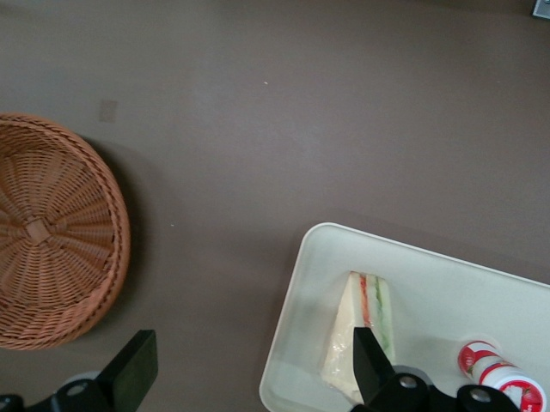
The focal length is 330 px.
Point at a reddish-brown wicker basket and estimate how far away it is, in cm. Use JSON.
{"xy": [64, 216], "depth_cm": 44.8}
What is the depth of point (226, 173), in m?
0.438
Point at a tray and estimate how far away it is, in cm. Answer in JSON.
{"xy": [449, 300], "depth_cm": 41.6}
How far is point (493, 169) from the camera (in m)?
0.406
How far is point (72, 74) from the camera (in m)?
0.450
